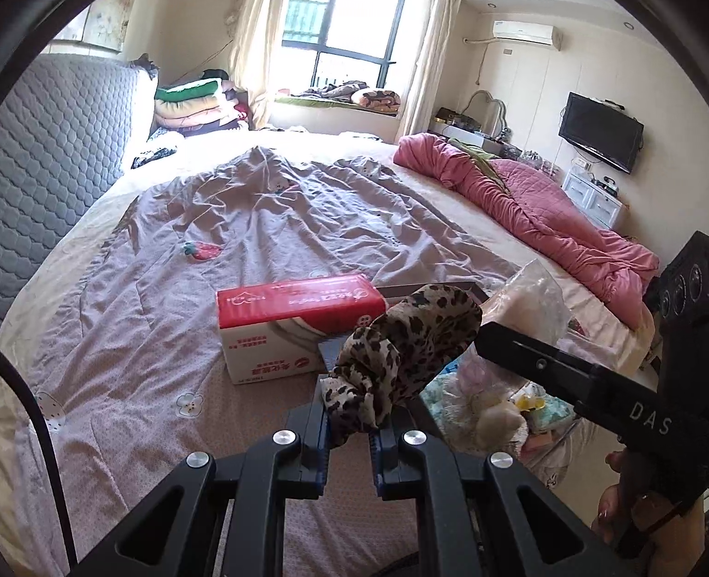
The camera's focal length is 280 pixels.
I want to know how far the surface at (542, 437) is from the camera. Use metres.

roughly 0.253 m

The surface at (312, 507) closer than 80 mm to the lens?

no

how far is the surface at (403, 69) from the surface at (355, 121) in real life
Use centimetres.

roughly 97.7 cm

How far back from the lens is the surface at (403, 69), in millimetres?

roughly 2575 mm

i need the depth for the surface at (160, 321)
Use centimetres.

roughly 30.6 cm

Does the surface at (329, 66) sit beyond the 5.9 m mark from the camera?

no

